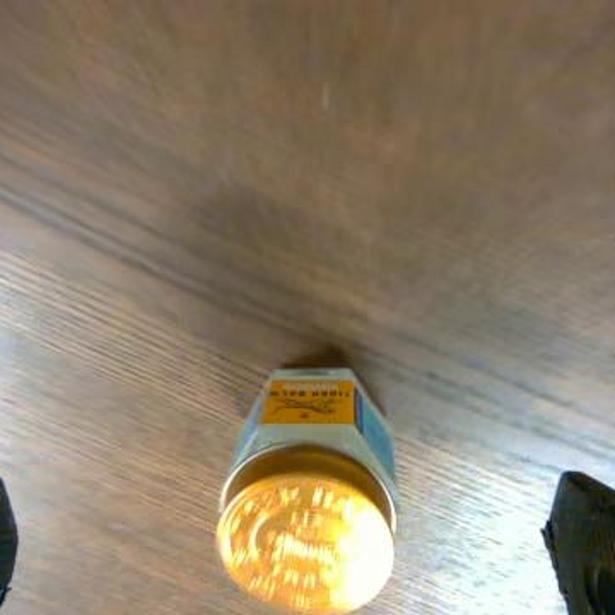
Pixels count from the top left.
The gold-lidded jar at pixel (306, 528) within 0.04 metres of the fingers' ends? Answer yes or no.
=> yes
